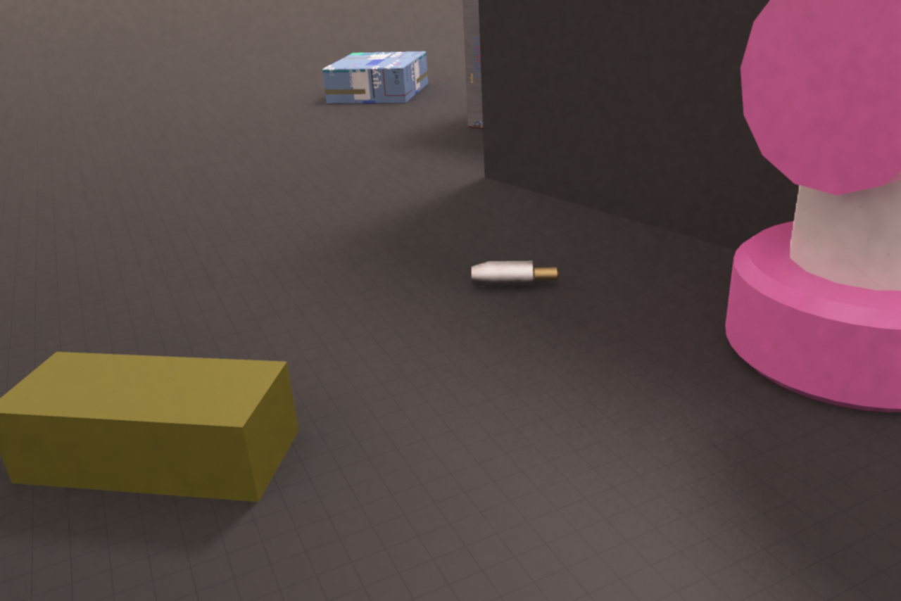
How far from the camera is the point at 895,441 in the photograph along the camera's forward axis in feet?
0.73

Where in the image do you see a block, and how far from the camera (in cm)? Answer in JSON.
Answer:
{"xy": [150, 424], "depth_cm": 20.8}

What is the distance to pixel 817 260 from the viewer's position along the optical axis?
242mm

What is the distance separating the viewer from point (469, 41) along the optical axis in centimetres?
54.7

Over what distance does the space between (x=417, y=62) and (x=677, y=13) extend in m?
0.39

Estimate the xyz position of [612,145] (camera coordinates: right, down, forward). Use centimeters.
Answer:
(8.1, -7.8, 38.4)

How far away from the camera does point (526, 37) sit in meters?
0.40

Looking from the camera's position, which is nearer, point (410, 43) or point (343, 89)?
point (343, 89)

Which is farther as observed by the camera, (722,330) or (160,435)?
(722,330)

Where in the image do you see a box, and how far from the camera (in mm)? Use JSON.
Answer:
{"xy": [376, 77], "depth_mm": 660}

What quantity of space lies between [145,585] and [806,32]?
0.23 metres

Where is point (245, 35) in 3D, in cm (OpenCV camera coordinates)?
(-30.8, -39.7, 114.7)

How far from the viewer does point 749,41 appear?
23.0 cm

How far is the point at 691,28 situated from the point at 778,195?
0.08 m

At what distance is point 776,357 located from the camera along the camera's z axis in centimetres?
24.4

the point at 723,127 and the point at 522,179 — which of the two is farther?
the point at 522,179

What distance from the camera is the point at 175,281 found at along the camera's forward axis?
0.35m

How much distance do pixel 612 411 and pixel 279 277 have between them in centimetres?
17.4

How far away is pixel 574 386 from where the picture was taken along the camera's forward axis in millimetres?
258
